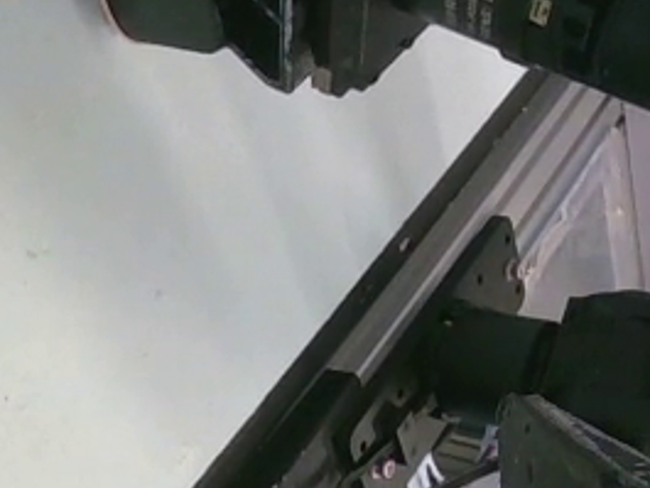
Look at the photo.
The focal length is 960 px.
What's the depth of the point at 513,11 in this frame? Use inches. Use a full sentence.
The point at 513,11 sits 10 in from the camera.
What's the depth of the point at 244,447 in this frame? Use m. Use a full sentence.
The point at 244,447 has a depth from the camera of 0.43 m.
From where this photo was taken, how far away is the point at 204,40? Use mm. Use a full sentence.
The point at 204,40 is at a depth of 309 mm.
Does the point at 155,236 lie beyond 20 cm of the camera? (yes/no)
yes
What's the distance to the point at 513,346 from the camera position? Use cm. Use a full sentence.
The point at 513,346 is at a depth of 51 cm.
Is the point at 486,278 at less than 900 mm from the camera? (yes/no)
yes
